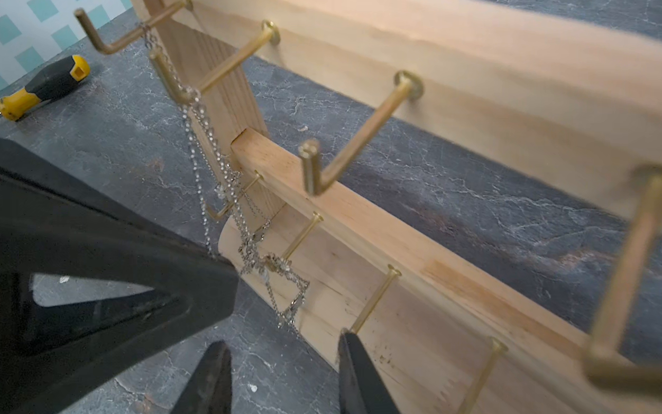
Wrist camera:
Which is closest to the camera between the spot at pixel 96,199 and the spot at pixel 23,134?
The spot at pixel 96,199.
Which is closest to the camera between the spot at pixel 185,290 and the spot at pixel 320,10?
The spot at pixel 320,10.
Which is closest to the camera between the spot at pixel 40,116 and the spot at pixel 186,304?
The spot at pixel 186,304.
Straight-line distance, the spot at pixel 23,134 to the spot at pixel 186,304? No need to be exact. Spell it out.
Sixteen inches.
Guess how far the spot at pixel 63,402 is from the lens. No need to be exact. Spell it out.
Four inches.
Taking depth into account, what's the distance between the spot at pixel 185,290 and the spot at pixel 320,10? No need to be exact. Spell it out.
Three inches.
